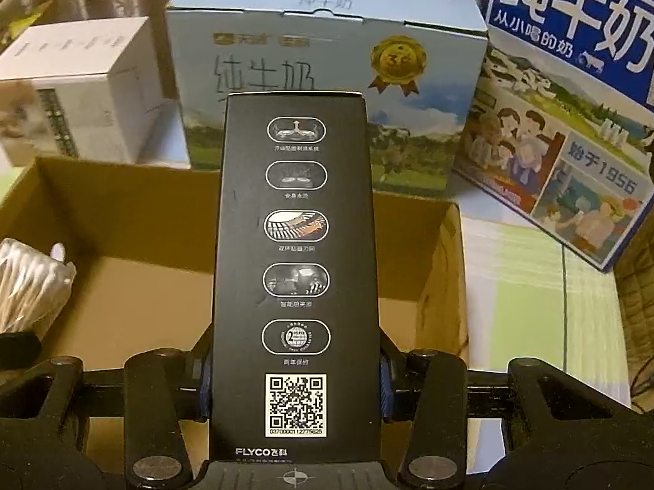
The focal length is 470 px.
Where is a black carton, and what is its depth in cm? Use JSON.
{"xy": [296, 270], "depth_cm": 11.6}
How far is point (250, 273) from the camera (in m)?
0.116
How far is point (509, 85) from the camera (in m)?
0.399
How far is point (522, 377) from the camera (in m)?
0.081
